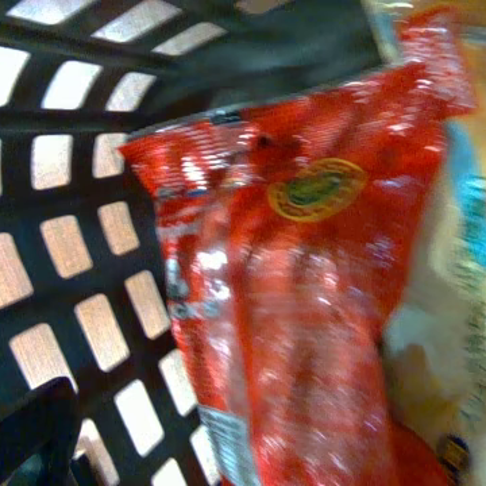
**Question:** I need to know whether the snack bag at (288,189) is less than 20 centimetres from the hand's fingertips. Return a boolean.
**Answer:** true

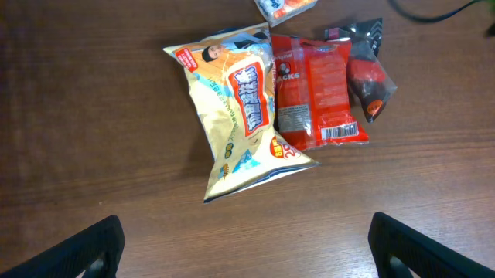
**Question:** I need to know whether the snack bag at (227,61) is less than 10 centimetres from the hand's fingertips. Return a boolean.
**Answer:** false

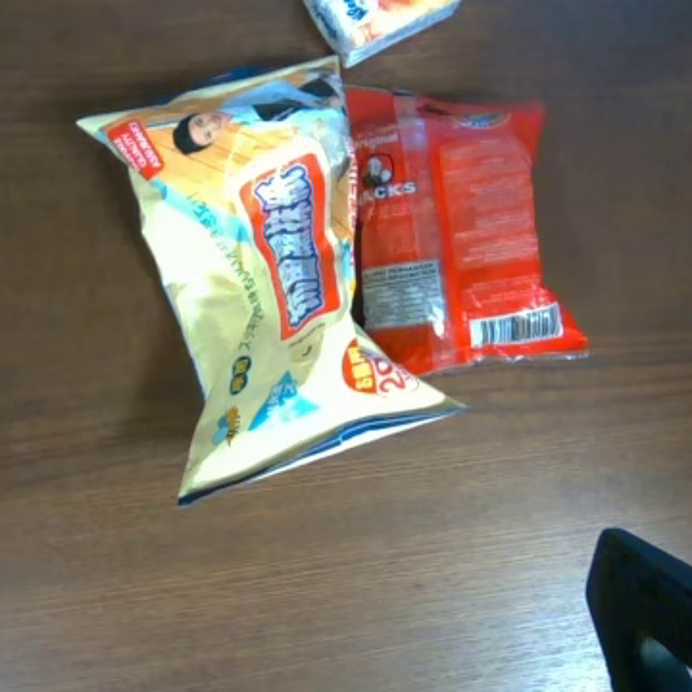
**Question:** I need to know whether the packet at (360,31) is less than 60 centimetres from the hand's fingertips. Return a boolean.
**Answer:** true

